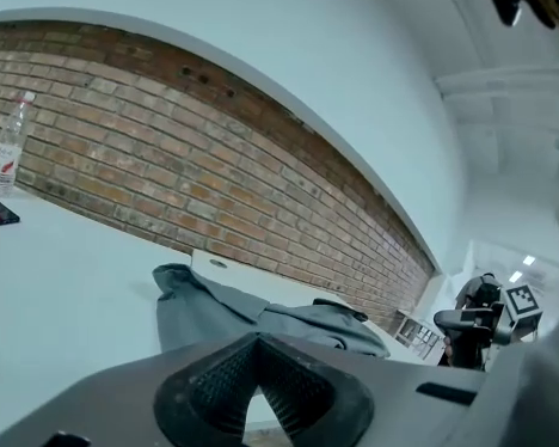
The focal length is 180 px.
Camera distance of the garment at (225, 310) (centimeters)? Tell me briefly.

About 23.4 centimeters from the camera.

Pixel (183, 133) — depth (centimeters)? Tell me briefly.

Roughly 57.4 centimeters from the viewpoint.

What distance separates the garment at (225, 310) from pixel (163, 301) (centimeters)? Answer in a sentence.

The distance is about 10.7 centimeters.

Is pixel (301, 206) or is pixel (363, 298) the farther one from the camera? Answer in a sentence.

Pixel (363, 298) is farther.

Estimate the distance from the camera to pixel (351, 111). (in centimeters) Answer in a sentence.

It's 74.7 centimeters away.

what is distance of pixel (276, 122) to the camera
(in centimeters) Tell me briefly.

73.8 centimeters.

What distance is pixel (131, 165) from the camera at (centimeters)? Tell me briefly.

Close to 50.1 centimeters.

